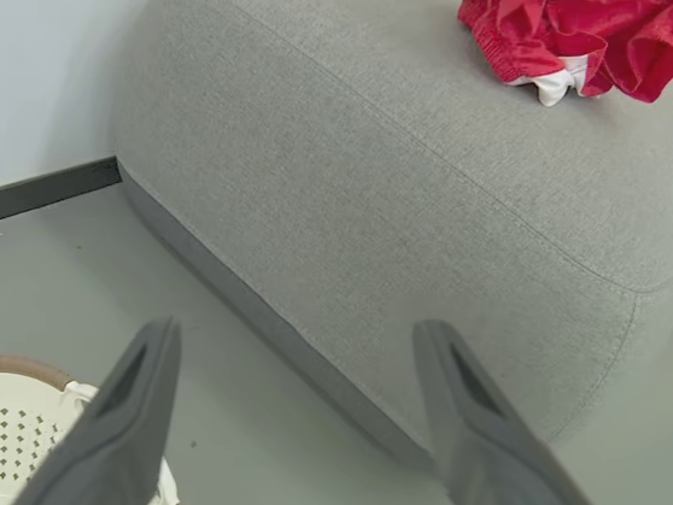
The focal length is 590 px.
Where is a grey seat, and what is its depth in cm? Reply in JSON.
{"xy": [370, 188], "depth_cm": 45.8}
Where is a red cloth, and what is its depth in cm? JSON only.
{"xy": [574, 16], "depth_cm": 47.3}
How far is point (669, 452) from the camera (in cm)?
76.7
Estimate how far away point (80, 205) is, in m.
0.72
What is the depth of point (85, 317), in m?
0.61
